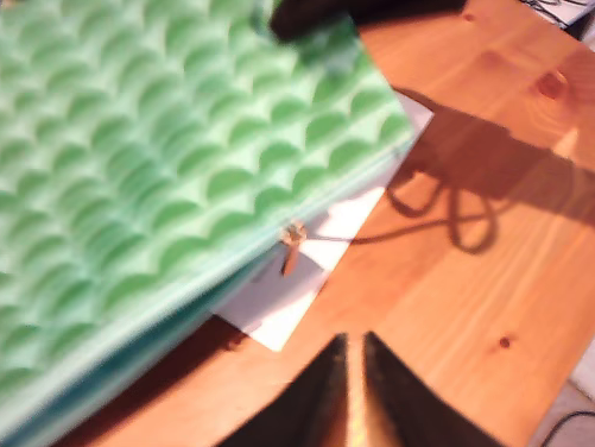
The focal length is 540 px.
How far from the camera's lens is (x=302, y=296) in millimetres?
262

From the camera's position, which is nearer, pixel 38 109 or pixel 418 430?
pixel 418 430

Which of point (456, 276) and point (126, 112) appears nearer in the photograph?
point (126, 112)

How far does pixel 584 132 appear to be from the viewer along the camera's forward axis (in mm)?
387

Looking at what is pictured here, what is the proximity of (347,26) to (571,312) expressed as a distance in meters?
0.20

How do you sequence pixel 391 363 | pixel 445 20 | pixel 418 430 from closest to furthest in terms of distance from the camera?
pixel 418 430
pixel 391 363
pixel 445 20

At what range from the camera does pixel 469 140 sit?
35.7 centimetres

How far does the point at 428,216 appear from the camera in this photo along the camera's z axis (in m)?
0.31

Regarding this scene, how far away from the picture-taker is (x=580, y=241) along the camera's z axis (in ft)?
1.05

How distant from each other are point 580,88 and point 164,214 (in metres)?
0.38

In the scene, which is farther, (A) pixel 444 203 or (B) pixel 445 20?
(B) pixel 445 20

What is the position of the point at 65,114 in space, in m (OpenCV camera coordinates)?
(-0.080, -0.038, 0.195)

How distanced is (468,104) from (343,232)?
0.16 metres

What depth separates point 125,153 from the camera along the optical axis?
0.615ft

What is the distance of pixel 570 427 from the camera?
3.495 feet

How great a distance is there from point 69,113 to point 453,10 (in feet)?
0.51

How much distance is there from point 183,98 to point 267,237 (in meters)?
0.06

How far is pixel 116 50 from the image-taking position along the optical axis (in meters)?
0.20

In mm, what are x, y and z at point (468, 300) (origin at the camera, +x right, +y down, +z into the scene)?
(91, 41, 279)

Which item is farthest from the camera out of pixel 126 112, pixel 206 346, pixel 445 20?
pixel 445 20

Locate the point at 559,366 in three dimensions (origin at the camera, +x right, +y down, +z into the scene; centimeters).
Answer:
(13.4, 7.3, 26.5)

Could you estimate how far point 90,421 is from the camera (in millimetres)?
214

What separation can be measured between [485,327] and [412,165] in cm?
11.1
